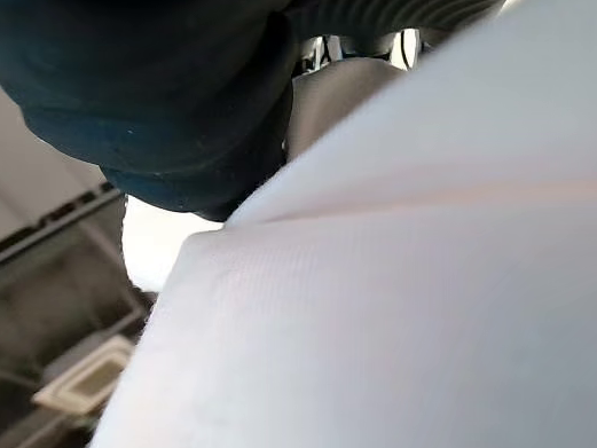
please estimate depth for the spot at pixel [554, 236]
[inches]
~2.7 inches

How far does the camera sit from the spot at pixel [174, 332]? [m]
~0.079 metres

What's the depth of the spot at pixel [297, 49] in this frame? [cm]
~8.9 centimetres

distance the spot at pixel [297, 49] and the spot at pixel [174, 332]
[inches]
~2.8 inches

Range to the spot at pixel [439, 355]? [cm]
~6.5 centimetres

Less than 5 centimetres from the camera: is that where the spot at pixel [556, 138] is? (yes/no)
no

